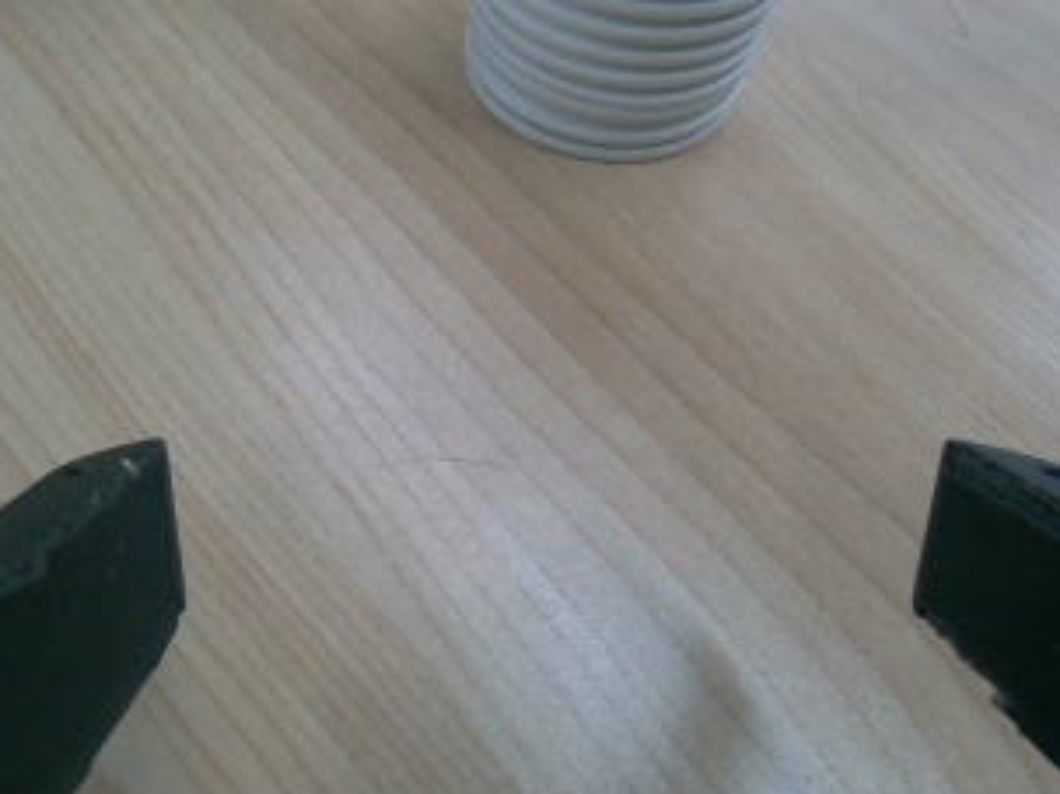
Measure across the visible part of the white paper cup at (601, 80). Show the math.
Physical size ~ 6.5 cm
Edges: (470, 80), (743, 80)
Size in the image = 743 - 470 = 273 px
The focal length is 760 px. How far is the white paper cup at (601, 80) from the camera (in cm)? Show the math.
Depth = focal length * physical size / size in the image = 760 * 6.5 / 273 = 18.1 cm
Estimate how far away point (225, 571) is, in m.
0.13
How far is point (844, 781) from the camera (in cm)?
11.9
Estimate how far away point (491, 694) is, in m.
0.12
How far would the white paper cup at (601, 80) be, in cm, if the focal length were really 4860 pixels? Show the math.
Depth = focal length * physical size / size in the image = 4860 * 6.5 / 273 = 115.7 cm
